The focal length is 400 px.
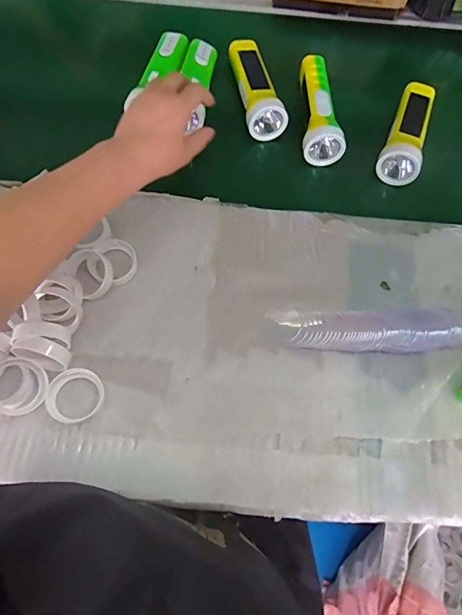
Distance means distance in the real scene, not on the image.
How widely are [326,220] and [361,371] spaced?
18.5 cm

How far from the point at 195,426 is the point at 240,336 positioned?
10.4 cm

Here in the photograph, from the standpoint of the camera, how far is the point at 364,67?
66.9cm

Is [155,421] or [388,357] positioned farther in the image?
[388,357]

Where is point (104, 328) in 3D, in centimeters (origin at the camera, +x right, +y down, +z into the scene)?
(-13.4, 2.2, 42.7)

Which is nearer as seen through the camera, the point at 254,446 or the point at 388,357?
the point at 254,446

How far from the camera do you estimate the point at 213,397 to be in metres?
0.407

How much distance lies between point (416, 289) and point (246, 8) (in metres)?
0.514

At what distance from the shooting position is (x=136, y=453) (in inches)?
14.86

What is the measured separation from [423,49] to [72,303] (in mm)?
658

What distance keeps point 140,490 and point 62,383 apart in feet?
0.417

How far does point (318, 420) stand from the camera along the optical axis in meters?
0.401

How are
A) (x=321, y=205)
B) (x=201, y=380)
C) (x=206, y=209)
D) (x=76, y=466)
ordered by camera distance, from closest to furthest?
(x=76, y=466)
(x=201, y=380)
(x=206, y=209)
(x=321, y=205)

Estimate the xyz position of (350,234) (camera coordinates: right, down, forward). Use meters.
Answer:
(0.141, -0.086, 0.476)

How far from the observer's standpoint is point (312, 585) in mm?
503

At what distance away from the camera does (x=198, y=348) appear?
1.401ft

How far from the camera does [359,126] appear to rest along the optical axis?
2.414 ft

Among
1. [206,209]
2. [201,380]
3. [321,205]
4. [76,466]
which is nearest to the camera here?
[76,466]

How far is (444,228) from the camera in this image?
1.594 ft

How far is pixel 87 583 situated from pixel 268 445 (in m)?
0.219

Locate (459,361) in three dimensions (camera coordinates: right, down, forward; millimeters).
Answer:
(243, 57, 429)

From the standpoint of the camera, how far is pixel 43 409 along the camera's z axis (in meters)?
0.383

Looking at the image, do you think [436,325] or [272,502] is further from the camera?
[436,325]
